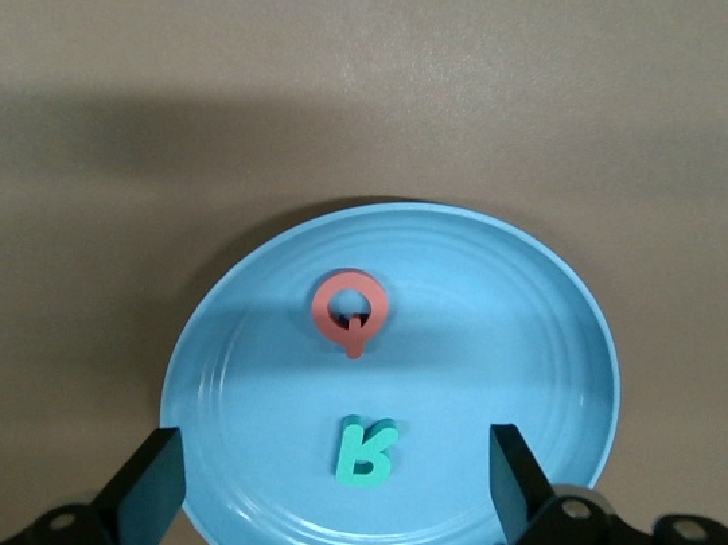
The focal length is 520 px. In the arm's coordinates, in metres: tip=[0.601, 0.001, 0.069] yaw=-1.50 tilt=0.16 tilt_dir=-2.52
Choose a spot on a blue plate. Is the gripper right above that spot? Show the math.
Blue plate: at (517, 322)
Where the gripper would land: (332, 347)
Gap right in the image ≈ 0.083 m
Gap up in the image ≈ 0.005 m
Image right, in the arm's axes = (cos(yaw), sin(yaw)) = (cos(-1.50), sin(-1.50)) = (0.071, -0.997)
Image up, in the arm's axes = (-sin(yaw), cos(yaw)) = (0.997, 0.071)
Move = gap right · image right + gap up · image up = 0.083 · (0.071, -0.997) + 0.005 · (0.997, 0.071) = (0.011, -0.082) m
Target = tip + move = (0.601, 0.001) + (0.011, -0.082) = (0.612, -0.081) m
Length of the move = √(0.011² + (-0.082)²) = 0.083 m
Lined up (within 0.02 m)? 0.083 ≥ 0.02, so no
